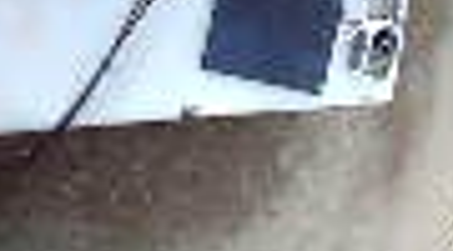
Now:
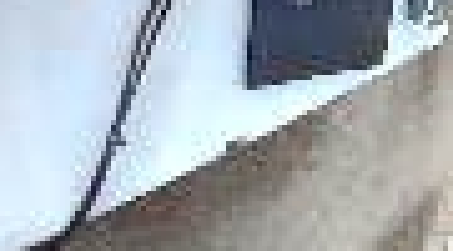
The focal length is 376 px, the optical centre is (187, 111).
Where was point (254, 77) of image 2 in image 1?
[209, 62]
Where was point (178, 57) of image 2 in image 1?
[158, 32]
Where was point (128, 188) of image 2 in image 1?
[106, 113]
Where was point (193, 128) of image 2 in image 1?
[161, 84]
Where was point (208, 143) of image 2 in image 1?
[170, 99]
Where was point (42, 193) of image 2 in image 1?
[50, 89]
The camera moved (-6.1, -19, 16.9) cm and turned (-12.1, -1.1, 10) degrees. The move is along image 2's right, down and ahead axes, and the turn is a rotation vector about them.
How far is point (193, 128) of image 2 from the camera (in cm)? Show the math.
Same point in image 1: (161, 84)
Lens distortion: small
Corrected for the turn = (161, 84) rotated by (12.1, 1.1, -10) degrees = (156, 7)
Parallax in y = 7 - 128 = -121 px
Pixels from centre = 7 - 111 = -104 px
Depth = (focal length · move down - pixels from centre · move ahead) / parallax = (376 · (-19) - (-104) · 16.9) / (-121) = (-7144 - (-1757.6)) / (-121) = -5386.4 / (-121) = 44.5 cm
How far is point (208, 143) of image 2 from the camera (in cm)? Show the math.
Same point in image 1: (170, 99)
Lens distortion: small
Corrected for the turn = (170, 99) rotated by (12.1, 1.1, -10) degrees = (168, 21)
Parallax in y = 21 - 143 = -122 px
Pixels from centre = 21 - 111 = -90 px
Depth = (focal length · move down - pixels from centre · move ahead) / parallax = (376 · (-19) - (-90) · 16.9) / (-122) = (-7144 - (-1521)) / (-122) = -5623 / (-122) = 46.1 cm
